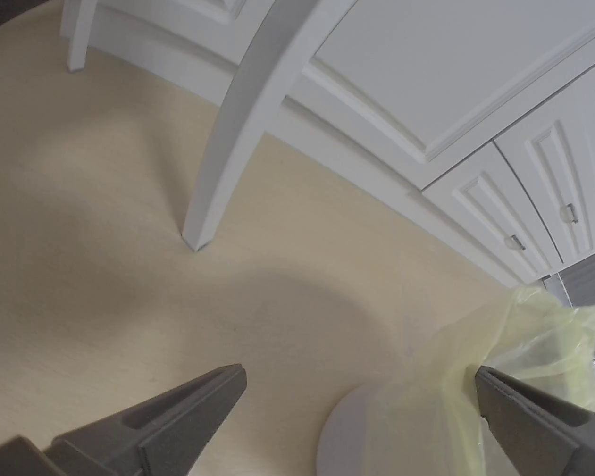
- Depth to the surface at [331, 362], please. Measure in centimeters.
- 27.2 cm.
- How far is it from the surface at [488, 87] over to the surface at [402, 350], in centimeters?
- Around 45.0 cm.
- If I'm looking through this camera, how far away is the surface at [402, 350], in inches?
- That's 13.2 in.
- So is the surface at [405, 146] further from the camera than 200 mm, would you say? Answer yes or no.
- yes
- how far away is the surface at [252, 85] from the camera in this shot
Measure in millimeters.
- I'd say 129 mm.
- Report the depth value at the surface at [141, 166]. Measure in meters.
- It's 0.275 m away.
